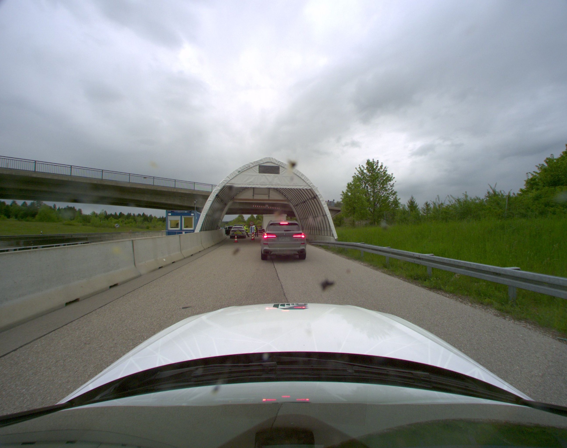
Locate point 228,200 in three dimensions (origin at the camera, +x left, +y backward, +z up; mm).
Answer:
(6798, -24507, 2492)

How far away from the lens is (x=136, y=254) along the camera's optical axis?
675cm

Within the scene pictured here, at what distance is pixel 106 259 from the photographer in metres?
5.51

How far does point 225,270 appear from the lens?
7141 mm

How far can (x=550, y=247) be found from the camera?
5332 mm

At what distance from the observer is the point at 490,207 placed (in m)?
12.4

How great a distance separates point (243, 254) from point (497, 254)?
9930 mm

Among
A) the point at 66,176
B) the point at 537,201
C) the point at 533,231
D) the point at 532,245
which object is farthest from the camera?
the point at 66,176

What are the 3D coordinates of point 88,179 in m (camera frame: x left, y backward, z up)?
(22.00, -23.51, 4.72)

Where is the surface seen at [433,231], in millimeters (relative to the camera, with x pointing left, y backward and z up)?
(-6731, -9783, -398)

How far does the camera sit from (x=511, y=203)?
39.8ft

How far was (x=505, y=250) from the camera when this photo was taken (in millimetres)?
5739

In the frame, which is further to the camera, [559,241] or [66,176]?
[66,176]

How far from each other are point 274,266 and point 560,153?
20.3 m

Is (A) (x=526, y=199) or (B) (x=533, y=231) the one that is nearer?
(B) (x=533, y=231)

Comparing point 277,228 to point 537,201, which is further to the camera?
point 537,201

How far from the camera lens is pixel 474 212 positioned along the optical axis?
1362 centimetres

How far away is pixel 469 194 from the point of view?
1599 centimetres

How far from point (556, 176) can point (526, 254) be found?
41.2ft

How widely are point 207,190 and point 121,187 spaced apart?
10095 millimetres

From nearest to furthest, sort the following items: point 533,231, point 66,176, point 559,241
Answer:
1. point 559,241
2. point 533,231
3. point 66,176

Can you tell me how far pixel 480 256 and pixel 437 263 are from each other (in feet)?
8.25

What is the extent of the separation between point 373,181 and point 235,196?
19.4 meters
